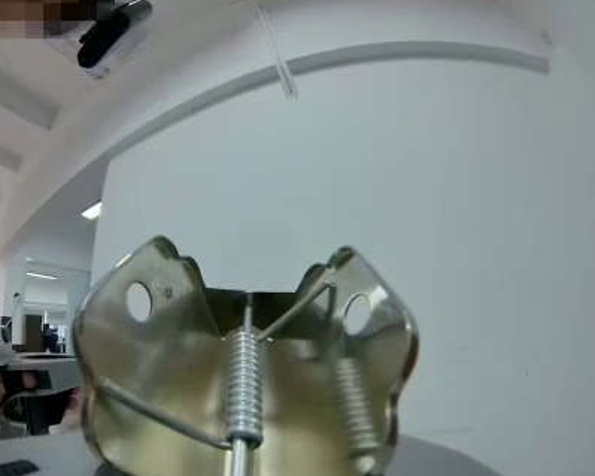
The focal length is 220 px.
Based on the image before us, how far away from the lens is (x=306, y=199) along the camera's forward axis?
0.668 metres

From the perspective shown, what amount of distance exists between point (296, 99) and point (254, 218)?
503mm

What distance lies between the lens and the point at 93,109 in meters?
1.329

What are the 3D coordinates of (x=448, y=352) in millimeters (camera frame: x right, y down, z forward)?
(367, 243, 455)

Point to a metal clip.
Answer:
(242, 360)

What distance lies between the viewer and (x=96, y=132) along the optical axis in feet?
3.728

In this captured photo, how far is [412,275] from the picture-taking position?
1.765ft

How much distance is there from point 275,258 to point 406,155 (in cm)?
48.3

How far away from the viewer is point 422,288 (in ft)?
1.712

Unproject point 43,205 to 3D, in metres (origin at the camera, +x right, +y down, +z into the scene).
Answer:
(-1.994, -0.415, 1.152)

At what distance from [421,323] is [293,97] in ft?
2.784

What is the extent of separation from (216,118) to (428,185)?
32.04 inches

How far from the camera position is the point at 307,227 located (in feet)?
2.085

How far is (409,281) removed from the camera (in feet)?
1.753

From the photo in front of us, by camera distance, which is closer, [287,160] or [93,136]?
[287,160]

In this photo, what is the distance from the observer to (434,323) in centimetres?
48.7

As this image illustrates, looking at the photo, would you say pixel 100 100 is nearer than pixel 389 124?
No

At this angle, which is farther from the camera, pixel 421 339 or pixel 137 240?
pixel 137 240
